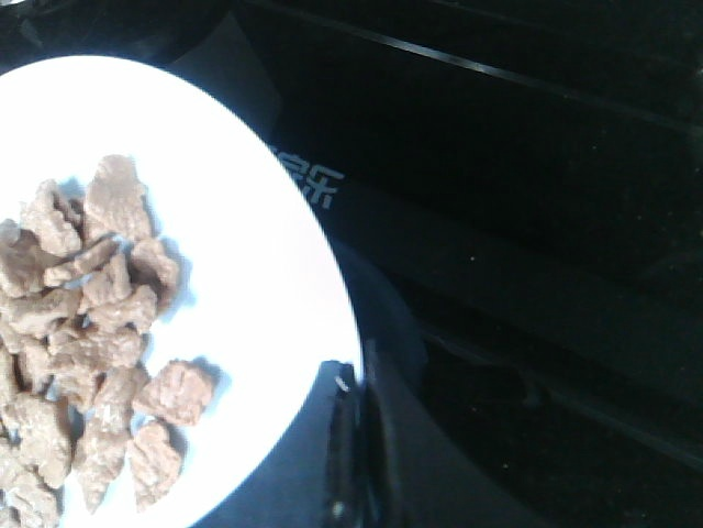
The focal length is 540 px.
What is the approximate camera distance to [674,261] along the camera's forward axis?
0.175 metres

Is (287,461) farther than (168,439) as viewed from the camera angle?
No

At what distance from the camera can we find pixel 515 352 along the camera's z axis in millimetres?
180

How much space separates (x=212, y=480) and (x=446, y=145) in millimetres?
136

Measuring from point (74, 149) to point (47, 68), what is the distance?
21 millimetres

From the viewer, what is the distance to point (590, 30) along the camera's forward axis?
0.655 ft

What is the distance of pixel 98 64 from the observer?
4.97 inches

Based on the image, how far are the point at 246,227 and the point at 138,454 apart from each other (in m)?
0.065

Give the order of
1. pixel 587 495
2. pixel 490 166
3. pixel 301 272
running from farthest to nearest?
pixel 490 166 > pixel 587 495 > pixel 301 272

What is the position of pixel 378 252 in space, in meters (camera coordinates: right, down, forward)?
(0.011, 0.000, 0.198)

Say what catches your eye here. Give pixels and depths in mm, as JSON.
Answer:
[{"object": "meat", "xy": [93, 331], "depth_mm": 142}, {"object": "plate", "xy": [276, 286], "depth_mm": 130}]

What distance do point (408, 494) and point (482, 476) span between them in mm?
11

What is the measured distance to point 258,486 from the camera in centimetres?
7.0

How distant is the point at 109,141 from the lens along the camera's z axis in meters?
0.141

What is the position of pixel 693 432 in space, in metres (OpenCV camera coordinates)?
(0.103, 0.054, 0.163)

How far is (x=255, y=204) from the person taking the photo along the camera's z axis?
0.422 ft

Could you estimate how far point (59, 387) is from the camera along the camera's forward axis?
14.3 centimetres
